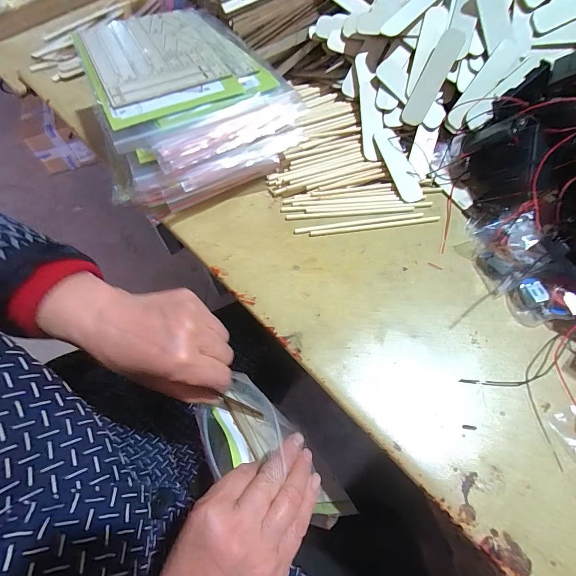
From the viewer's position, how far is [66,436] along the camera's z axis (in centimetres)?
17.9

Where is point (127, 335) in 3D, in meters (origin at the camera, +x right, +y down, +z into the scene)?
(-0.124, 0.037, 0.243)

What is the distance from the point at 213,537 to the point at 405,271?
279mm

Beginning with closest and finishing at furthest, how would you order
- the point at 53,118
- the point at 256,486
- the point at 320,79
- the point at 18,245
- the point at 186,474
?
the point at 256,486, the point at 18,245, the point at 186,474, the point at 320,79, the point at 53,118

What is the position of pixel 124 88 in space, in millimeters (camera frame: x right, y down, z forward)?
(-171, -208, 330)

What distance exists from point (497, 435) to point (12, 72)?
2.795 feet

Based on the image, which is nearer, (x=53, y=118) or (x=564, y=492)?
(x=564, y=492)

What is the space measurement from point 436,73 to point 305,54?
0.646 feet

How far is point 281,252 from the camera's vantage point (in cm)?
34.9

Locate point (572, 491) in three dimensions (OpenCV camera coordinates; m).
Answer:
(0.213, 0.153, 0.236)

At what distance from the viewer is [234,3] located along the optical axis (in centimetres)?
40.9

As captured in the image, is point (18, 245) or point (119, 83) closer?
point (18, 245)

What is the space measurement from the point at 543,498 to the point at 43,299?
0.408m

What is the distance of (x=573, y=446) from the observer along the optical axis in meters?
0.251

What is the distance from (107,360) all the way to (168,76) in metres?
0.305

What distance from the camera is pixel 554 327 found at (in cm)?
29.8

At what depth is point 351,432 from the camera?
0.893 m

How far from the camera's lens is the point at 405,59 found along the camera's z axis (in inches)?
15.57

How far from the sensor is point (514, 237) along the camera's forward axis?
0.318 meters

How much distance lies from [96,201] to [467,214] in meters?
1.422

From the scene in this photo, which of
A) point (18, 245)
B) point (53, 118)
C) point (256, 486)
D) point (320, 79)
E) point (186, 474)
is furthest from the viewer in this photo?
point (53, 118)

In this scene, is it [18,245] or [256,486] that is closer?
[256,486]

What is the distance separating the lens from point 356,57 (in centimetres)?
41.1
